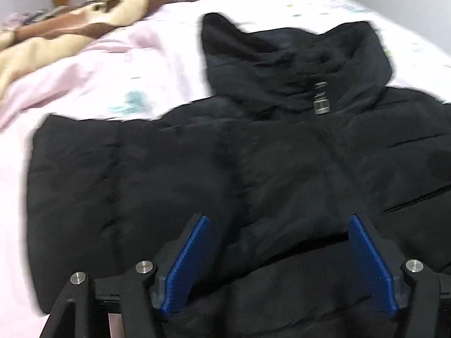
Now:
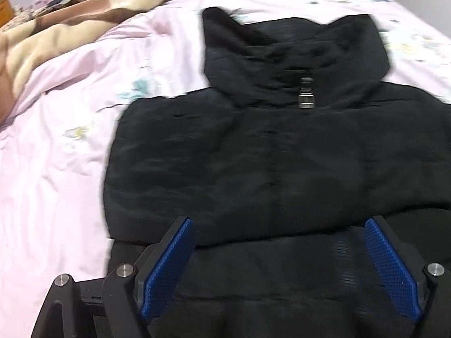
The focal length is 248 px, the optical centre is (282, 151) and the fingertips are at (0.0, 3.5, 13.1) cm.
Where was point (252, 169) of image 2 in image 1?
[274, 173]
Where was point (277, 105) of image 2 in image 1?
[294, 111]
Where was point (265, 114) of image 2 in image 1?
[284, 119]
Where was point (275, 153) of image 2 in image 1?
[300, 157]
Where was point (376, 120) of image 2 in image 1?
[390, 121]
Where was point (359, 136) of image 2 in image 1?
[382, 137]
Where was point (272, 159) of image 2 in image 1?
[297, 163]
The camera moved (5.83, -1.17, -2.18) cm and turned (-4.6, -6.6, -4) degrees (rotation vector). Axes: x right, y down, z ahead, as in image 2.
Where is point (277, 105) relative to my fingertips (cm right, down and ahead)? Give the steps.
Match in image 1: (294, 111)
Lens distortion: small
With the camera's turn undone = (294, 111) rotated by (4.6, 6.6, 4) degrees = (327, 92)
Shift in x = 327 - 277 = 50 px
Pixels from centre = 327 - 282 = 45 px
Depth = (focal length · move right - pixels from centre · move ahead) / shift = (248 · 5.83 - 45 · (-2.18)) / 50 = (1445.84 - (-98.1)) / 50 = 1543.94 / 50 = 30.9 cm
Right of the camera = (x - centre x) · depth / focal length = (277 - 282) · 30.9 / 248 = -0.6 cm
Down from the camera = (y - centre y) · depth / focal length = (105 - 151) · 30.9 / 248 = -5.7 cm
From the fingertips = (right, down, depth) - fingertips = (-0.6, -5.7, 30.9) - (0.0, 3.5, 13.1) = (-0.6, -9.2, 17.8) cm
Would the fingertips close on that exact spot? no
